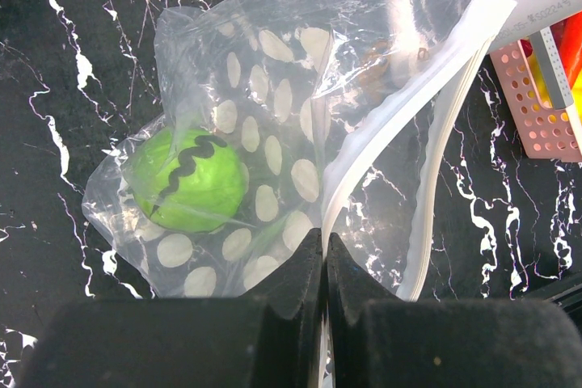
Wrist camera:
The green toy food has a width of 3.6 inches.
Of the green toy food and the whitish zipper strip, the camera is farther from the green toy food.
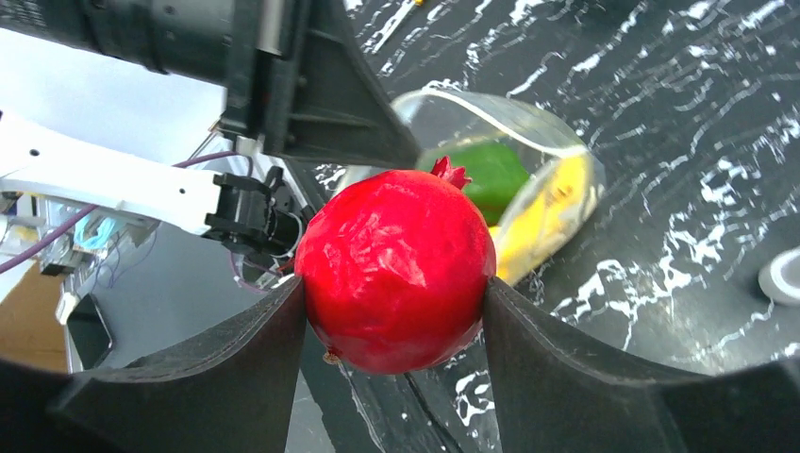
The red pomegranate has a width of 2.6 inches.
